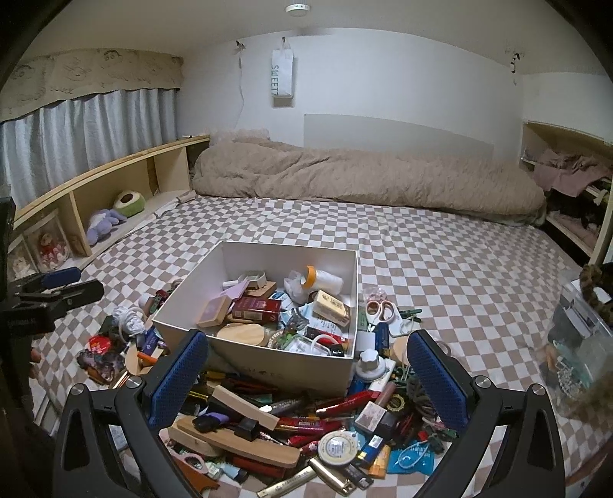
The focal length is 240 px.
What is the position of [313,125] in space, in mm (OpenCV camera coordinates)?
(26, -776, 1169)

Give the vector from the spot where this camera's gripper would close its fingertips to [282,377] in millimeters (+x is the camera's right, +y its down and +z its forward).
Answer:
(-38, 125, 177)

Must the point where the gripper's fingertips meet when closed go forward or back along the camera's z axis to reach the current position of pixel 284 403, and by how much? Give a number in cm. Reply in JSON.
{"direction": "forward", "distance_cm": 16.0}

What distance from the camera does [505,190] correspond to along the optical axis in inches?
32.49

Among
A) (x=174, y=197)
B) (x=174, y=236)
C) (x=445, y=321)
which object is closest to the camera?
(x=445, y=321)

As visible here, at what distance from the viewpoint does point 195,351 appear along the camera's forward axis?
0.093 meters

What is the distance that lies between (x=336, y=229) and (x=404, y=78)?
0.998m

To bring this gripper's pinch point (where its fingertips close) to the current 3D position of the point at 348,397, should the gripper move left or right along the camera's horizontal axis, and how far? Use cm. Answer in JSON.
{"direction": "right", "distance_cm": 5.6}

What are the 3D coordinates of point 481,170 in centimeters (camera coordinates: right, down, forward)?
(91.4, -49.2, 93.5)

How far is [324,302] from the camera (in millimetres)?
425

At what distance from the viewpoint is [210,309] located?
438 millimetres

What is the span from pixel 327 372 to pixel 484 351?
1.125 ft

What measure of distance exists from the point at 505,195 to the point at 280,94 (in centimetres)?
126.0

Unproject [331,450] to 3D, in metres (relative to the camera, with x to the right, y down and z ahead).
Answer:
(0.028, 0.240, 0.232)

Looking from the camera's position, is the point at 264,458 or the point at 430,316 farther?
the point at 430,316

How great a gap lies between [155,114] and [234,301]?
134.3 cm

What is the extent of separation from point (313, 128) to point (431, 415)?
4.439 ft

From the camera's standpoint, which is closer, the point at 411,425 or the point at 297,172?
the point at 411,425

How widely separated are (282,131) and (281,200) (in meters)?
0.506

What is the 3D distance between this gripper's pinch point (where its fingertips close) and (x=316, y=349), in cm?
26.8

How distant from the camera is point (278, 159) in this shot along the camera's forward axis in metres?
1.082

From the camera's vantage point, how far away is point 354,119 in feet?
3.643

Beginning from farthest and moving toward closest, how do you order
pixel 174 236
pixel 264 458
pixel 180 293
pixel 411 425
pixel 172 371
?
pixel 174 236 → pixel 180 293 → pixel 411 425 → pixel 264 458 → pixel 172 371

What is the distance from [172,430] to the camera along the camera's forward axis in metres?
0.221

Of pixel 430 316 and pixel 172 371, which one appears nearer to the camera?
pixel 172 371

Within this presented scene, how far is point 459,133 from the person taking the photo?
3.315 feet

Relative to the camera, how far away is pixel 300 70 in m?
0.994
